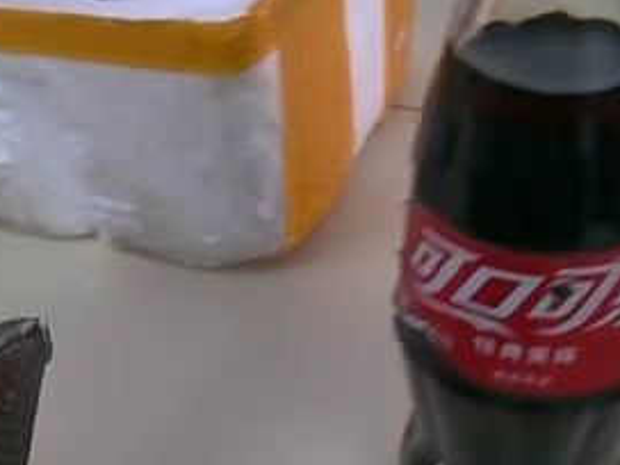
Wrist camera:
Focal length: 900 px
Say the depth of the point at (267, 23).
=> about 239mm
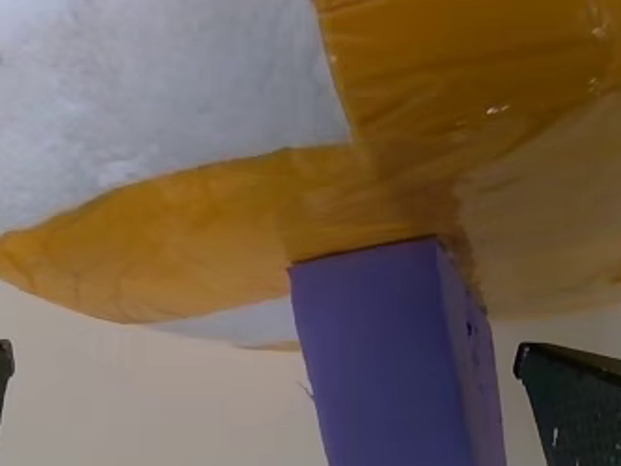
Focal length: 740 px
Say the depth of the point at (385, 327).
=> about 88mm
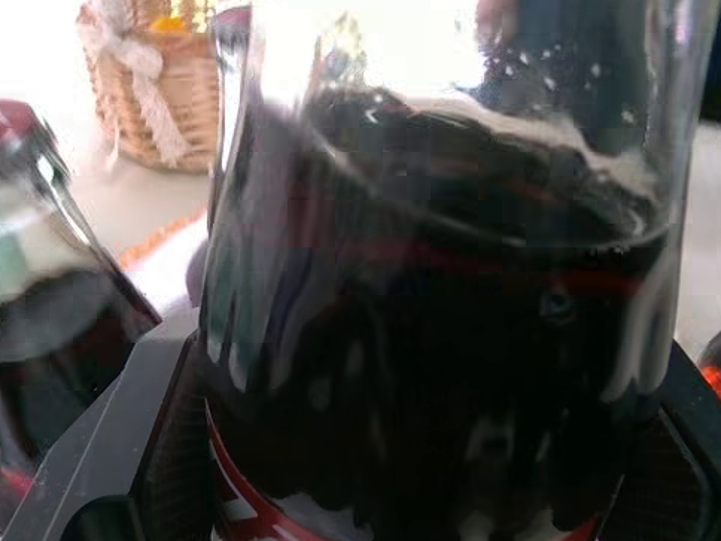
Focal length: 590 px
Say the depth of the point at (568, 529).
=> about 63mm
